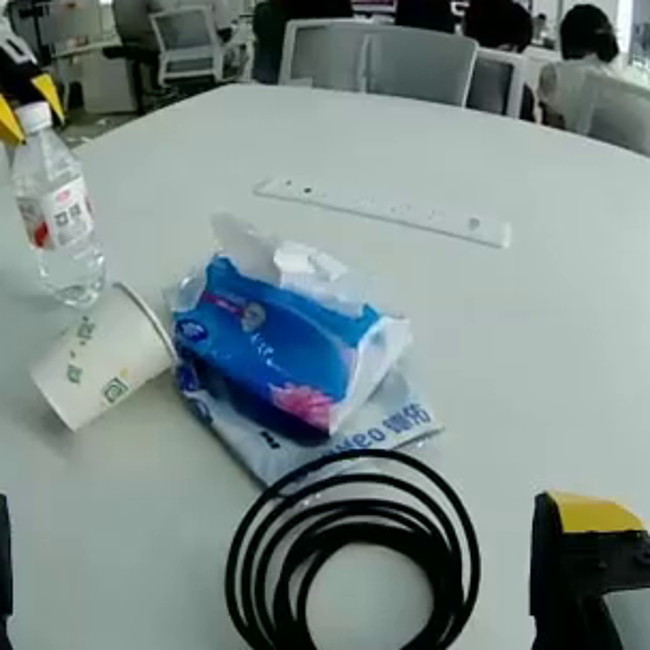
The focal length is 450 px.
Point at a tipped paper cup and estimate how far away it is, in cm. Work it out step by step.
Position in the image: (101, 360)
Opposite edges: (77, 324), (128, 396)
Span in the image = √((128 - 77)² + (396 - 324)²) = 88 px
True span ≈ 5.4 cm
Depth = focal length · true span / span in the image = 450 · 5.4 / 88 = 27.6 cm
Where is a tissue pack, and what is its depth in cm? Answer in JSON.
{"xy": [293, 347], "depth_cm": 26.1}
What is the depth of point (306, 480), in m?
0.24
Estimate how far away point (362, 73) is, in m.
1.17
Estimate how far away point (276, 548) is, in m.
0.21
